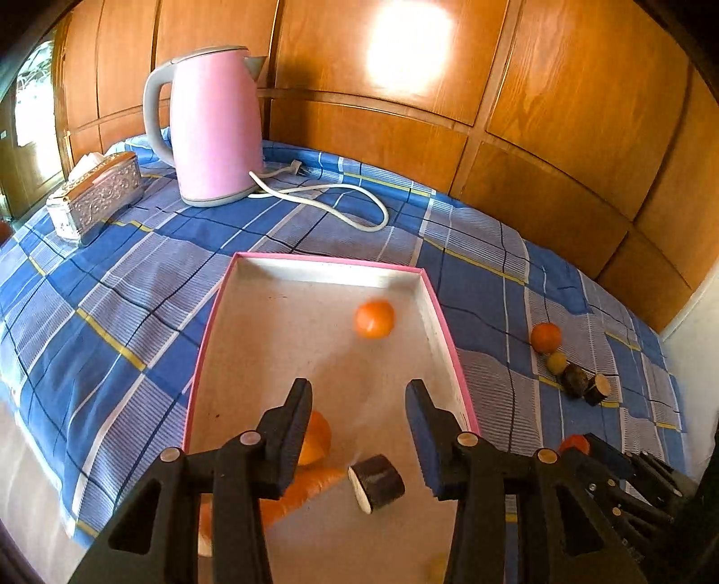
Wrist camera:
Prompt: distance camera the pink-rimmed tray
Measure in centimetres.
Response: 22.9 centimetres

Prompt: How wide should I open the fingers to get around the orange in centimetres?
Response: 3.4 centimetres

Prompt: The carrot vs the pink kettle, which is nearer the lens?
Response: the carrot

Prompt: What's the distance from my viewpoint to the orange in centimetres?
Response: 22.0 centimetres

